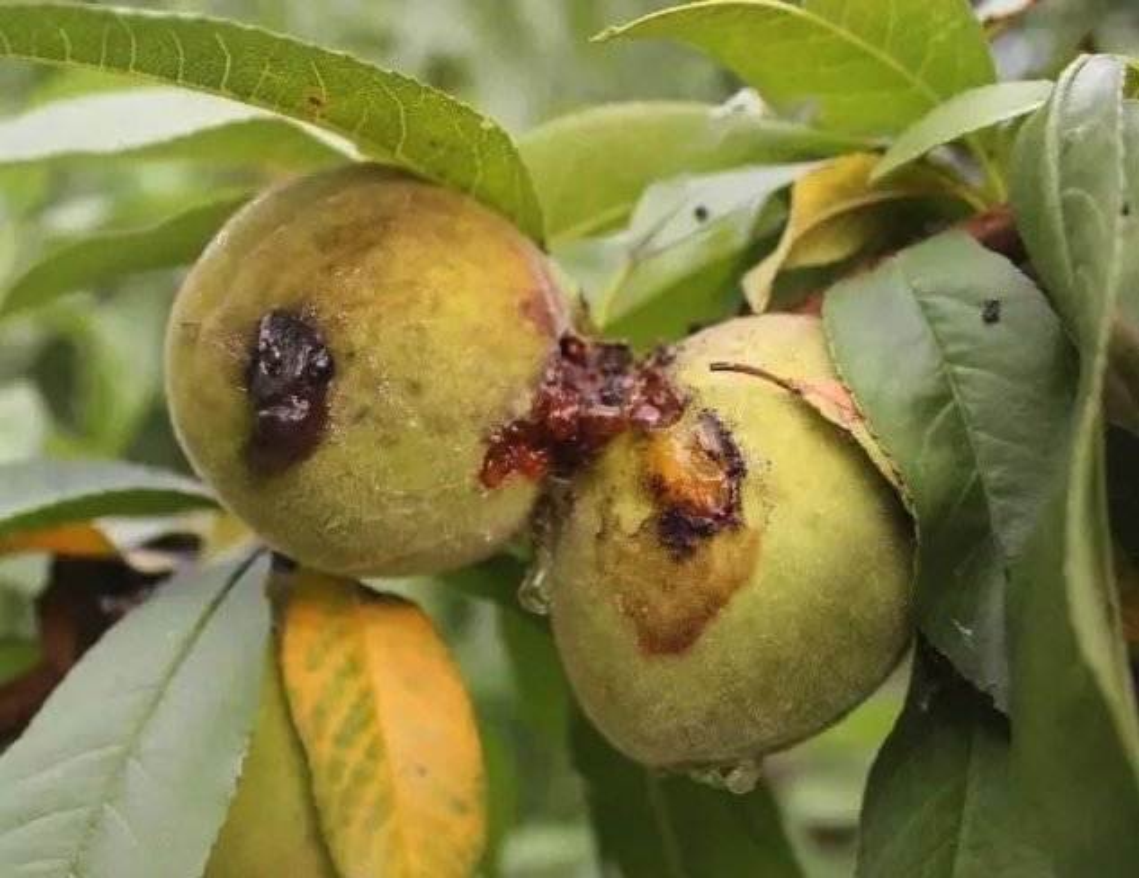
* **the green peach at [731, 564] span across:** 2.0in
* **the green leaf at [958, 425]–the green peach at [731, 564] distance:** 1.1in
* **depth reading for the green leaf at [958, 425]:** 9.4in
